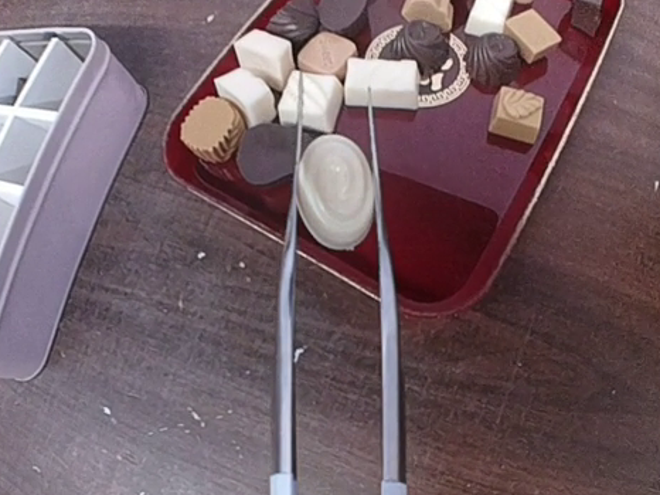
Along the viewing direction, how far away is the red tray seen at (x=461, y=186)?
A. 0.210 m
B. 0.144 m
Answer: A.
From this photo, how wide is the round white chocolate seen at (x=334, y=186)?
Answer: 0.023 m
